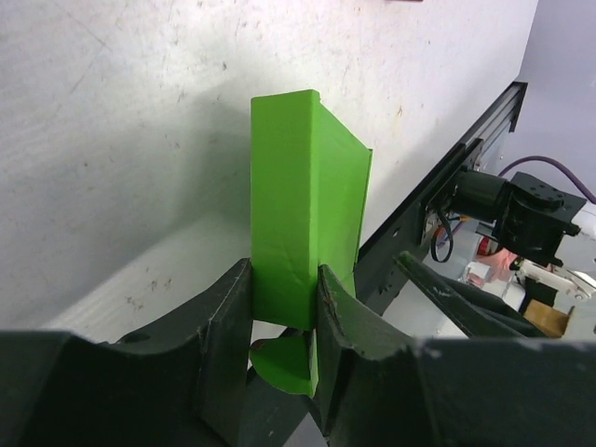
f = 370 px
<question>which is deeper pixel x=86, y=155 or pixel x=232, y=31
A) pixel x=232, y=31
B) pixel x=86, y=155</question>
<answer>A</answer>
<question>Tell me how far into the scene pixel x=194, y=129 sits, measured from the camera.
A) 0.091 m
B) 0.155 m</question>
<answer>B</answer>
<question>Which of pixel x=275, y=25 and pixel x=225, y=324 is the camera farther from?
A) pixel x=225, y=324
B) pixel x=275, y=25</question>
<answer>B</answer>
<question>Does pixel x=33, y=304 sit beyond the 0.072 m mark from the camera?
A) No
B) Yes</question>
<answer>B</answer>
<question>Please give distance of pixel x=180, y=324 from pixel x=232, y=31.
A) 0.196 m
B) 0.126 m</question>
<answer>B</answer>
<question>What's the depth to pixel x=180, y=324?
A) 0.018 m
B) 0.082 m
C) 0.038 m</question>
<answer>B</answer>
